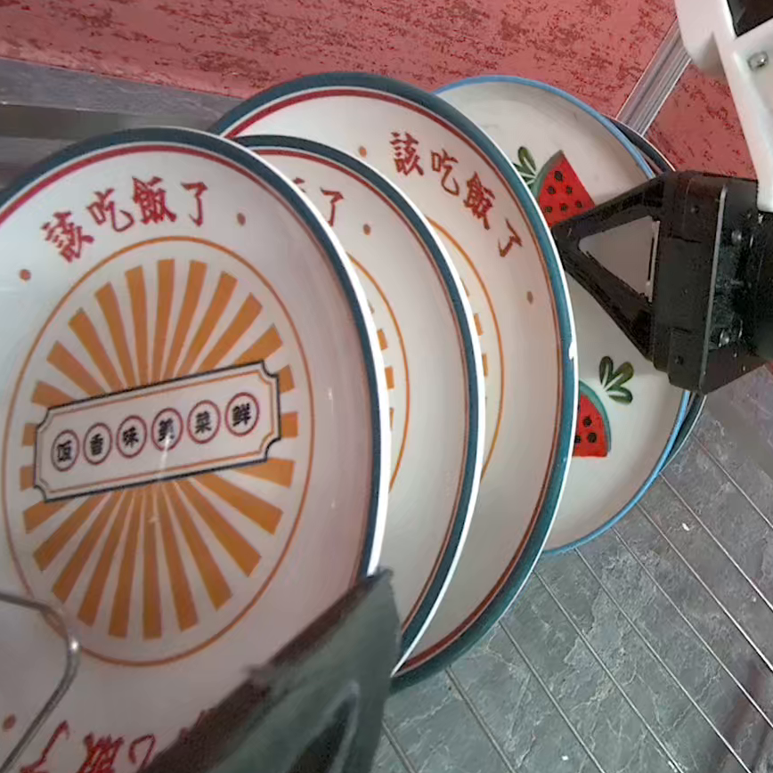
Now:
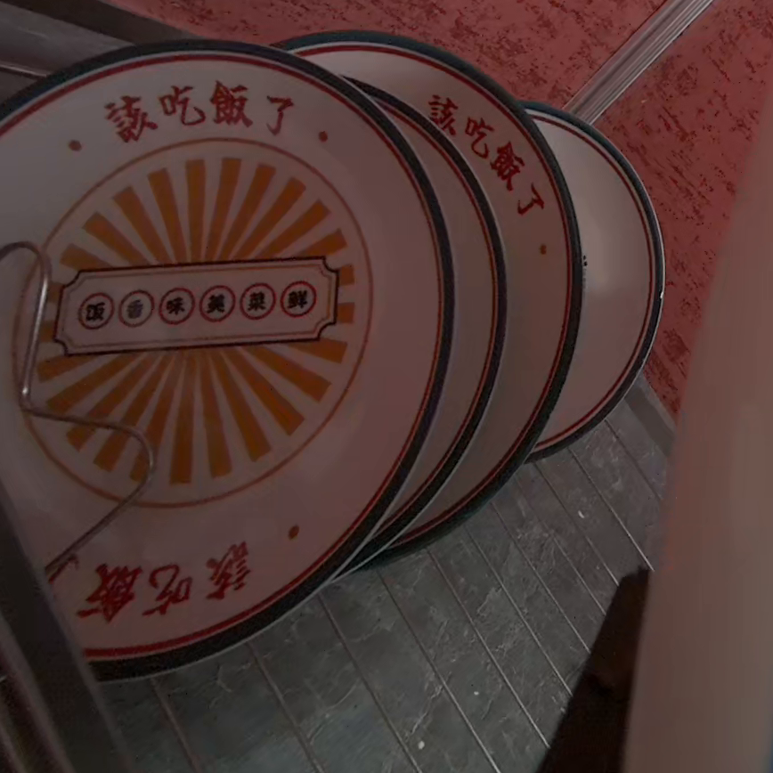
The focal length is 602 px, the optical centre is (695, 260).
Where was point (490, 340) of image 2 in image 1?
[463, 428]
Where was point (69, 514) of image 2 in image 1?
[62, 673]
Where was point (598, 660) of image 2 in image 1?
on the gripper
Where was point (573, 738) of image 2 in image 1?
on the gripper
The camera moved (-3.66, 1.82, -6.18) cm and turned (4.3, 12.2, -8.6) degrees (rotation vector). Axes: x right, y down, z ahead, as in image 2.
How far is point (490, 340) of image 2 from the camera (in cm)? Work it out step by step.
Match in image 1: (463, 428)
Lens distortion: small, but non-square pixels can throw off triangulation
Estimated depth: about 21.5 cm
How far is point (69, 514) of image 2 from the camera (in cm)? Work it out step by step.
Match in image 1: (62, 673)
Lens distortion: small, but non-square pixels can throw off triangulation
Estimated depth: about 18.1 cm
